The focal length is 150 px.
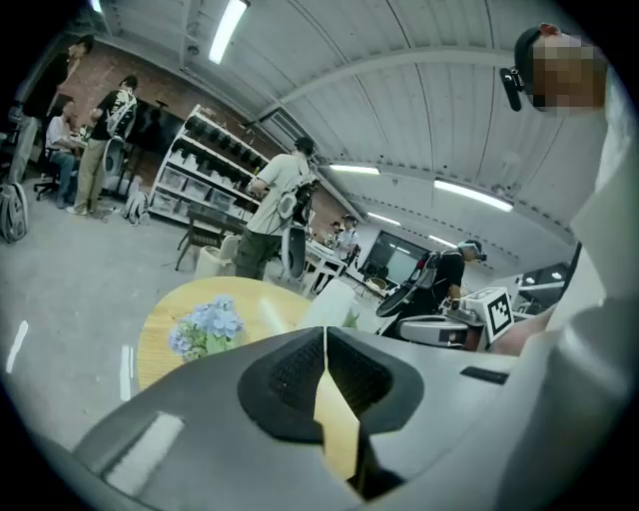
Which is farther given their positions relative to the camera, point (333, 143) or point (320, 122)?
point (333, 143)

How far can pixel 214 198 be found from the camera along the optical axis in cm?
223.9

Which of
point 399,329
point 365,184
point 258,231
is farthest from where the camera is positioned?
point 365,184

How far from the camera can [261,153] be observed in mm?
2953

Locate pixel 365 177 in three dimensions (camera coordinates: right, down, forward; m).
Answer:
(1.124, -1.962, 3.535)

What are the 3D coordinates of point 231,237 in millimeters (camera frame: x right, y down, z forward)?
(-784, -146, 1191)

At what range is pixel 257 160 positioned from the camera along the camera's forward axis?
253.1cm

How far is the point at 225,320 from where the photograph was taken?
0.678 ft

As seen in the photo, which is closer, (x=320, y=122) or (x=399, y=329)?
(x=399, y=329)

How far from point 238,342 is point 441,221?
15.388 feet

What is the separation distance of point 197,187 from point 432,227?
5.519 metres

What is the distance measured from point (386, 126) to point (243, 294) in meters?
2.685

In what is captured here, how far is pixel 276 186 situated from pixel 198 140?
2.242m

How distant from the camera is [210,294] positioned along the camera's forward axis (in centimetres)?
34.0

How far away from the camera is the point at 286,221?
1.159 m

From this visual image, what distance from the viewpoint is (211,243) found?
1532mm

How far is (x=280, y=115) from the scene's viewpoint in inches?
86.38

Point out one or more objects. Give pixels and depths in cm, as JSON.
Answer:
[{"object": "blue flowers", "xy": [205, 328], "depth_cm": 17.5}]
